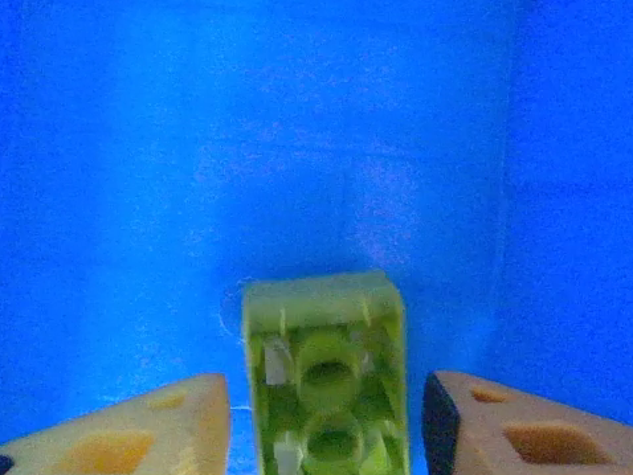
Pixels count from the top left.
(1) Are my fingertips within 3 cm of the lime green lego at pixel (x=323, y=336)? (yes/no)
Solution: Yes.
